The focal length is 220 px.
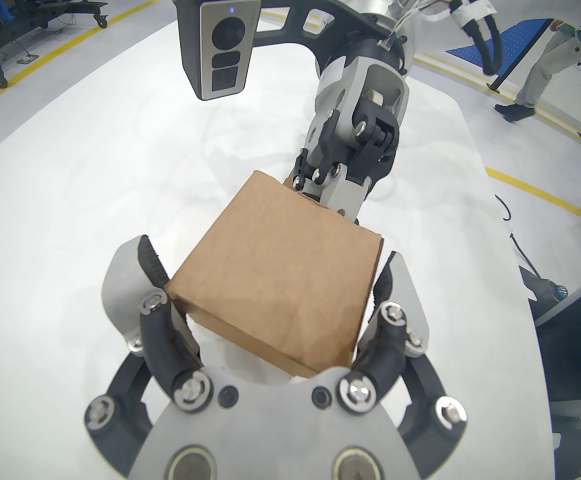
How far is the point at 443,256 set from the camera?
0.23 m

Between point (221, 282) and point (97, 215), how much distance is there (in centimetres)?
15.9

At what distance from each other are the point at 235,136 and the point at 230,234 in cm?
19.7

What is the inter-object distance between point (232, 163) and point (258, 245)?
16.4cm

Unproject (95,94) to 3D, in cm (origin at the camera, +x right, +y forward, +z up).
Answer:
(-22.1, 24.4, 18.1)

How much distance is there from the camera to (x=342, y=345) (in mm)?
90

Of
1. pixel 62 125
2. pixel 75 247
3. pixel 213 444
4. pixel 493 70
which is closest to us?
pixel 213 444

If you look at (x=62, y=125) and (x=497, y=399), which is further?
(x=62, y=125)

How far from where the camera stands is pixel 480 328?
0.20m

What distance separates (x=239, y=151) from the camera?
0.795 ft

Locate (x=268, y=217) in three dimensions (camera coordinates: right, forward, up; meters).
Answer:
(-0.004, 0.104, 0.013)

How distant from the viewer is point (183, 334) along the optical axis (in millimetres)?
80

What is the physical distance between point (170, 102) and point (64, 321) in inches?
10.11

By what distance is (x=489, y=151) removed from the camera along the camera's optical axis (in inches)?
60.08

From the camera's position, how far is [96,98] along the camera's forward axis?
0.24 m

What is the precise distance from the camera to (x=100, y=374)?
0.421 feet

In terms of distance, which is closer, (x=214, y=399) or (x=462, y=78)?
(x=214, y=399)

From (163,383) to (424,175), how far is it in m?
0.36

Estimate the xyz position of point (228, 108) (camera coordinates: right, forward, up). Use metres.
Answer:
(-0.064, 0.274, 0.173)

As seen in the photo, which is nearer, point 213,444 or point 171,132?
point 213,444

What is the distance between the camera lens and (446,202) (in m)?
0.28

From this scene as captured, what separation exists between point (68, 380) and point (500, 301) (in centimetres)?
38.4

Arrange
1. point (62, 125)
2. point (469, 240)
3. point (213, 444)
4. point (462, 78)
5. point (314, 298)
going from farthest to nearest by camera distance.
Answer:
point (462, 78) > point (469, 240) > point (62, 125) > point (314, 298) > point (213, 444)
